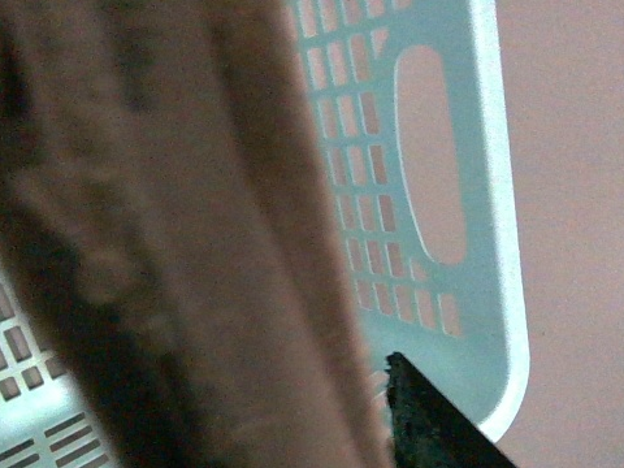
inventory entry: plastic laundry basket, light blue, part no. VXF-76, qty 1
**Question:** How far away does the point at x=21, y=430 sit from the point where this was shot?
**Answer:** 28.6 cm

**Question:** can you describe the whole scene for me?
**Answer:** a light blue-green plastic basket with grid-like openings and an oval handle hole sits against a plain pinkish-brown surface. a large, out-of-focus brown object with dark patches cuts diagonally across the view and hides much of the basket. something black pokes in at the bottom edge.

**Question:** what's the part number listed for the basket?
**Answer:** the part number listed is VXF-76.

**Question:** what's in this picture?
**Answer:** a blurry brown object very close to the camera, in front of a pale blue-green plastic basket with a lattice of holes.

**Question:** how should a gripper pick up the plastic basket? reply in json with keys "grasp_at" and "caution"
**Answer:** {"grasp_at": "the rim by the oval handle hole", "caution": "grip gently so the thin plastic lattice doesn't bend, and keep it level if there's anything inside"}

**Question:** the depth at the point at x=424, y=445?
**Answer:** 7.8 cm

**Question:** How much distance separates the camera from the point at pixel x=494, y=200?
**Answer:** 23.7 cm

